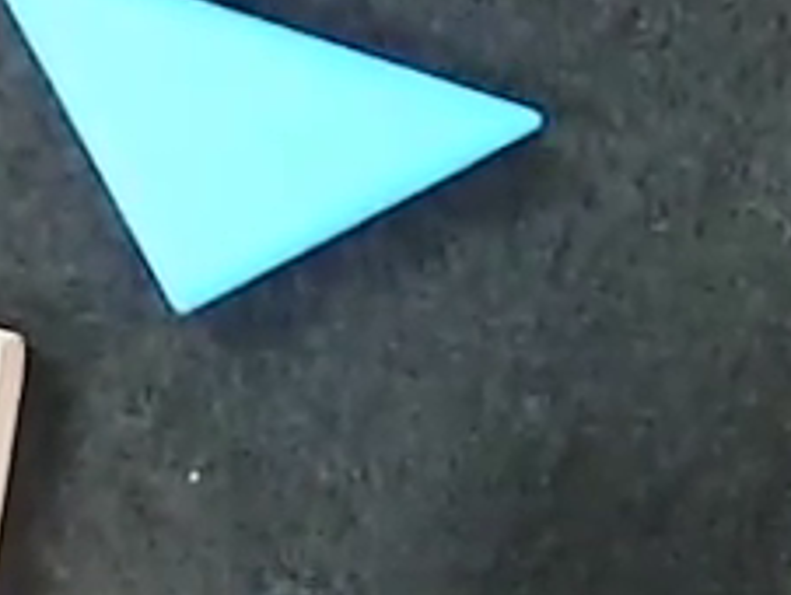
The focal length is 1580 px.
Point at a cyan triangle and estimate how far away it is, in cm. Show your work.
Pixel: (239, 113)
Opposite edges: (168, 299), (261, 20)
Apparent span = √((261 − 168)² + (299 − 20)²) = 294 px
Actual span ≈ 2.4 cm
Distance = focal length × actual span / apparent span = 1580 × 2.4 / 294 = 12.9 cm
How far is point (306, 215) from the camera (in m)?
0.130
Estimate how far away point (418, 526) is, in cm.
14.3
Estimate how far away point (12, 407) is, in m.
0.139
